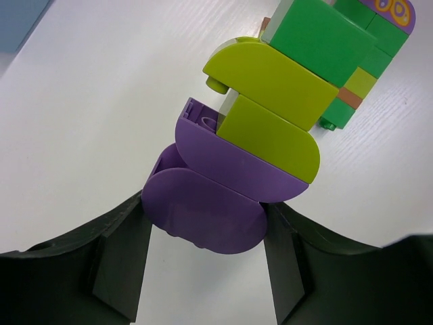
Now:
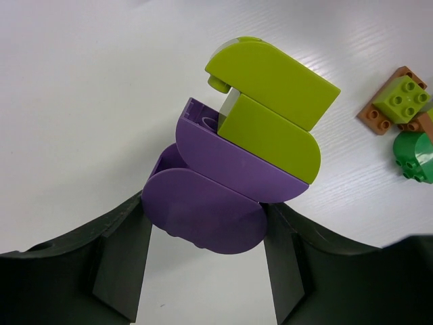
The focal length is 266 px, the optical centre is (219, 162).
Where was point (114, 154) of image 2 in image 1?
[46, 224]
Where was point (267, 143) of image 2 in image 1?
moved
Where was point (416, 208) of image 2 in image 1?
[352, 153]
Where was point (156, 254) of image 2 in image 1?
hidden
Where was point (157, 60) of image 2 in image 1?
[37, 127]
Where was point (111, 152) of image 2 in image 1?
[43, 222]
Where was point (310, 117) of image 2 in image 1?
moved
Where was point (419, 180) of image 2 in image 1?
[330, 129]
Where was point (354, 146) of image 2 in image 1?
hidden
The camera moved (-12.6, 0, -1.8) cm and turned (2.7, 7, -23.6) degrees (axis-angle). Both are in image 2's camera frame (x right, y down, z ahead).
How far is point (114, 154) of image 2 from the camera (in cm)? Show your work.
Match in image 1: (46, 224)
Lens distortion: small
With the camera's turn undone = (46, 224) rotated by (-2.7, -7, 23.6) degrees = (-20, 154)
Shift in x = -20 - 114 = -134 px
Pixels from centre = -20 - 219 = -239 px
Depth = (focal length * move right - pixels from centre * move ahead) / shift = (266 * (-12.6) - (-239) * (-1.8)) / (-134) = (-3351.6 - 430.2) / (-134) = -3781.8 / (-134) = 28.2 cm
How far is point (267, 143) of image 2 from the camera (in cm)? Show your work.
Match in image 1: it moved, so can't triangulate
Depth by eye ~ 10.7 cm
